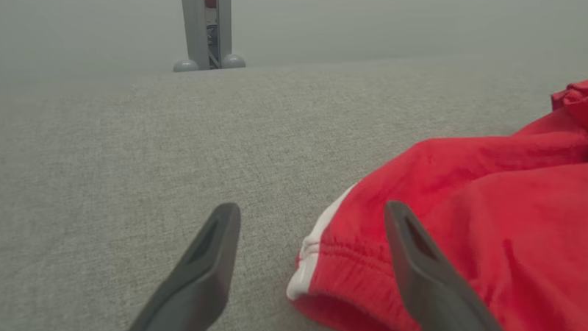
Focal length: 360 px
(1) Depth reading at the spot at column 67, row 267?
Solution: The camera sees the spot at column 67, row 267 at a depth of 15.7 cm.
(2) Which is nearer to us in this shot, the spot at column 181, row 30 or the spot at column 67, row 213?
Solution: Looking at the spot at column 181, row 30 and the spot at column 67, row 213, the camera sits closer to the spot at column 67, row 213.
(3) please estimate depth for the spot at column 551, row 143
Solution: Judging by eye, the spot at column 551, row 143 is 19.0 cm from the camera.
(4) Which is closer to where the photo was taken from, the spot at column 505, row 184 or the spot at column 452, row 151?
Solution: In the depth comparison of the spot at column 505, row 184 and the spot at column 452, row 151, the closer one is the spot at column 505, row 184.
